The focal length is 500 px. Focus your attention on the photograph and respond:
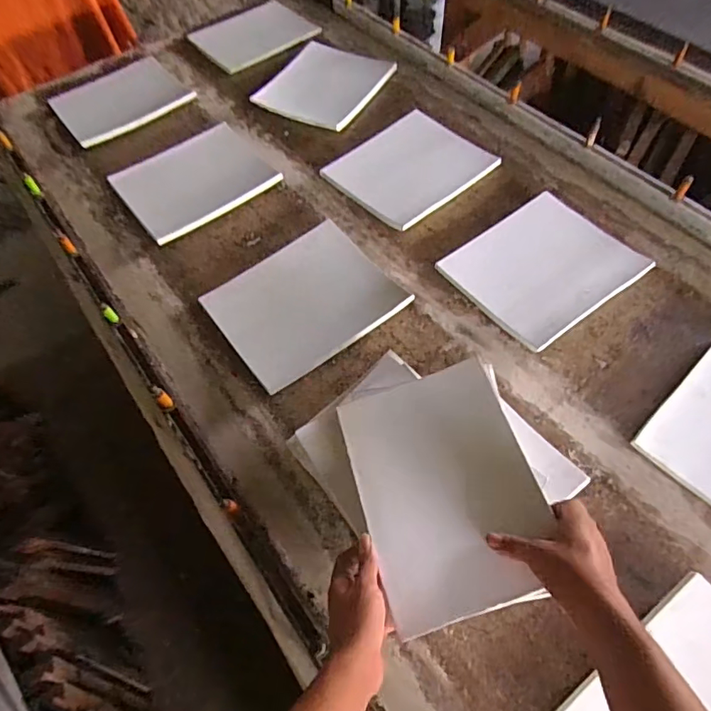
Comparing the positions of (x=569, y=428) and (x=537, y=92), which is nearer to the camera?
(x=569, y=428)

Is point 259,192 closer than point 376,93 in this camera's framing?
Yes

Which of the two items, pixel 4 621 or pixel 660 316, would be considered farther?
pixel 4 621

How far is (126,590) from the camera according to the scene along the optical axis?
140.7 cm

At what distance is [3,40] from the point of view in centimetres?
141.5

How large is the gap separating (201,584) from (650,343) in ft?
4.316

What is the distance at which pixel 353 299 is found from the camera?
0.803 m

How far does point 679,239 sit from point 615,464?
0.428m

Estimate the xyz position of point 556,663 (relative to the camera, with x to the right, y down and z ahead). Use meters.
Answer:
(0.221, 0.340, 0.556)

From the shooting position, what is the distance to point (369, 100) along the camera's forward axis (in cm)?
105.8

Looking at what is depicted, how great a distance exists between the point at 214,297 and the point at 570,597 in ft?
2.077

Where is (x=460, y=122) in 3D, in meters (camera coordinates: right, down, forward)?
(0.210, -0.468, 1.012)

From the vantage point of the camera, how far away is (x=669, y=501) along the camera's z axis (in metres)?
0.637

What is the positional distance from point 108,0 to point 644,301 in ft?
5.550

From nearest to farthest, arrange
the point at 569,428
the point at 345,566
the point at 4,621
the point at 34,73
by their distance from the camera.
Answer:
the point at 345,566, the point at 569,428, the point at 4,621, the point at 34,73

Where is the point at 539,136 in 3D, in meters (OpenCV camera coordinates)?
(0.358, -0.425, 0.977)

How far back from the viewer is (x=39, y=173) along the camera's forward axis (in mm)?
1008

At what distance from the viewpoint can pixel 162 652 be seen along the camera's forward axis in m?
1.380

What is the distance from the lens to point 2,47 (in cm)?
142.7

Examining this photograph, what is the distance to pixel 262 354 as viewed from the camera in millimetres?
761

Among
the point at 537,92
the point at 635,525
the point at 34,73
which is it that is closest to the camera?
the point at 635,525

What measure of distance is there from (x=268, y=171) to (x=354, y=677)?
0.828m

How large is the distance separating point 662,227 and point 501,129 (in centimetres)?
35.1
